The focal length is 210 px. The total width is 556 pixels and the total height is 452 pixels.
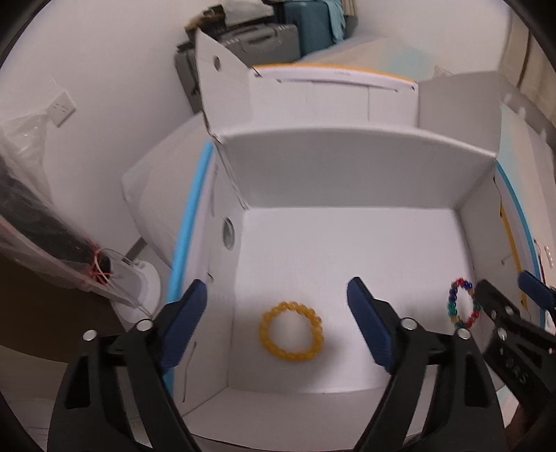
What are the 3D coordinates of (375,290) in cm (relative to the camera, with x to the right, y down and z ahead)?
(11.1, 7.0, 21.6)

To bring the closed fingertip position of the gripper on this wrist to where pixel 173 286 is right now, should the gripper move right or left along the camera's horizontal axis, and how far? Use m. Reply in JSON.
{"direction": "left", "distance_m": 0.066}

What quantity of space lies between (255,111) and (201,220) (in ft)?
0.992

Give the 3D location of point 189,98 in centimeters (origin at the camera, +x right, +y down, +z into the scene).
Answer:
(-35.9, -53.5, 70.4)

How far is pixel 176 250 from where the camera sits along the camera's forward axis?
0.437 ft

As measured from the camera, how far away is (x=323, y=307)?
21.6 centimetres

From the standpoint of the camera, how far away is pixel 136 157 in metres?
0.693

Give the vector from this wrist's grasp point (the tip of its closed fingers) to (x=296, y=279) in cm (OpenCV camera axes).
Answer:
(2.2, 2.1, 10.3)

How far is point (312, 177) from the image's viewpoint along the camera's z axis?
224mm

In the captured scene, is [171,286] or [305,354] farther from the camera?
[305,354]

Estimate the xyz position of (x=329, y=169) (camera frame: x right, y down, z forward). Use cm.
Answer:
(5.4, -6.2, 21.2)

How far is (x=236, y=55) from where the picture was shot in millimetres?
500

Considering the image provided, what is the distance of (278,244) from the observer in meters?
0.256

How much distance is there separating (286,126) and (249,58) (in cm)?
60.8

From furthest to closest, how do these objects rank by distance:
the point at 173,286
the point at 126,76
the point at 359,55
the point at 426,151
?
the point at 359,55 > the point at 126,76 > the point at 426,151 > the point at 173,286

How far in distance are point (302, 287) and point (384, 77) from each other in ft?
1.349

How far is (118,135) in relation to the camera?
57.6 cm

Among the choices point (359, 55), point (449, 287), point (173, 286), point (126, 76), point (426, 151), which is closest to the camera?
point (173, 286)

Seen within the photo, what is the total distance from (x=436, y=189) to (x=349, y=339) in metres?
0.214

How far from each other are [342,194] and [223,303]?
0.181 m

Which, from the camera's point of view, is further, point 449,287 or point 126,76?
point 126,76

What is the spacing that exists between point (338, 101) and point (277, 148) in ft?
0.827

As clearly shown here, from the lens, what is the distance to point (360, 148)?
184mm

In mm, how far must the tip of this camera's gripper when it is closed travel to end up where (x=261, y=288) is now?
109

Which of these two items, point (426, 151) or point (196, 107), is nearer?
point (426, 151)

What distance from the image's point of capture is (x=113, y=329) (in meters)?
0.667

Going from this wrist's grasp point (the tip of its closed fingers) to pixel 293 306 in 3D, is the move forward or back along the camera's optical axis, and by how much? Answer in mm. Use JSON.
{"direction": "forward", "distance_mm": 87}
